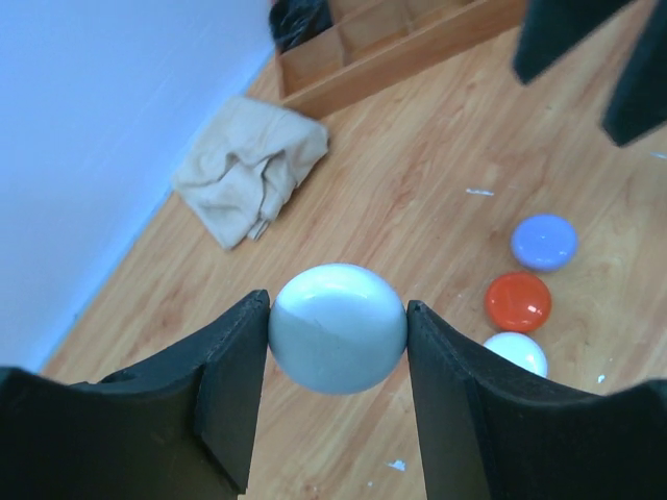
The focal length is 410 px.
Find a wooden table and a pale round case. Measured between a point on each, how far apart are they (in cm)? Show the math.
Wooden table: at (437, 188), depth: about 41.1 cm
Pale round case: at (337, 328), depth: about 13.2 cm
Difference in the image plane: about 13.4 cm
Depth difference = 41.1 - 13.2 = 27.9 cm
Straight-line distance = sqrt(difference in the image plane^2 + depth difference^2) = sqrt(13.4^2 + 27.9^2) = 31.0 cm
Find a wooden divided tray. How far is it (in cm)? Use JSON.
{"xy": [395, 56], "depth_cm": 45.9}
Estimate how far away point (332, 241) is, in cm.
44.1
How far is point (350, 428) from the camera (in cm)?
35.4
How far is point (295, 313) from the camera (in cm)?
13.2
